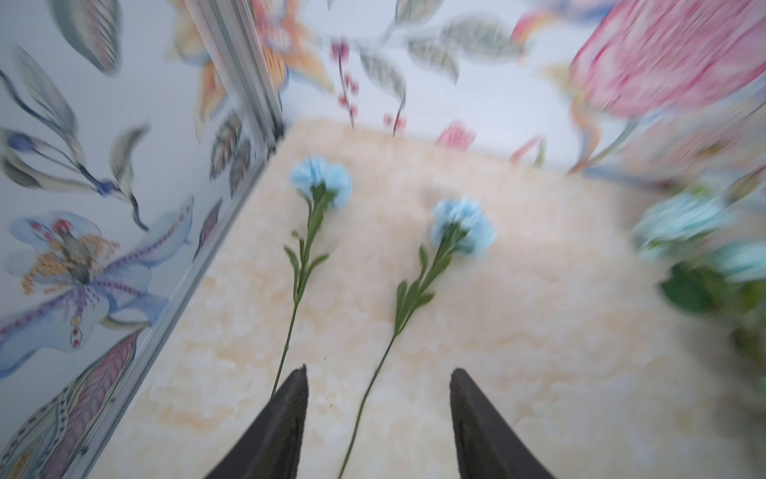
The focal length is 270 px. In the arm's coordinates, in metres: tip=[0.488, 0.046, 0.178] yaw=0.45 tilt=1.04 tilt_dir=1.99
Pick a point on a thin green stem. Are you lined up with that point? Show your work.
Thin green stem: pixel (395, 335)
Where the gripper would land if it went straight down: (370, 404)
Offset right in the picture ≈ 0.023 m
Offset up in the picture ≈ 0.052 m
Picture right, in the arm's axes = (cos(yaw), sin(yaw)) = (cos(0.45), sin(0.45)) = (0.900, 0.435)
Picture up, in the arm's axes = (-sin(yaw), cos(yaw)) = (-0.435, 0.900)
Move = offset right × picture right + offset up × picture up = 0.023 × (0.900, 0.435) + 0.052 × (-0.435, 0.900) = (-0.002, 0.057) m
Goal = tip + move = (0.488, 0.046) + (-0.002, 0.057) = (0.486, 0.103) m
Length of the move = √((-0.002)² + 0.057²) = 0.057 m
Lined up (within 0.02 m)? 0.057 ≥ 0.02, so no
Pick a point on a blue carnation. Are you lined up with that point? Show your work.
Blue carnation: pixel (315, 172)
Where the gripper would land if it went straight down: (370, 404)
Offset right in the picture ≈ -0.062 m
Offset up in the picture ≈ 0.196 m
Picture right, in the arm's axes = (cos(yaw), sin(yaw)) = (cos(0.45), sin(0.45)) = (0.900, 0.435)
Picture up, in the arm's axes = (-sin(yaw), cos(yaw)) = (-0.435, 0.900)
Move = offset right × picture right + offset up × picture up = -0.062 × (0.900, 0.435) + 0.196 × (-0.435, 0.900) = (-0.141, 0.149) m
Goal = tip + move = (0.488, 0.046) + (-0.141, 0.149) = (0.347, 0.195) m
Length of the move = √((-0.141)² + 0.149²) = 0.205 m
Lined up (within 0.02 m)? 0.205 ≥ 0.02, so no
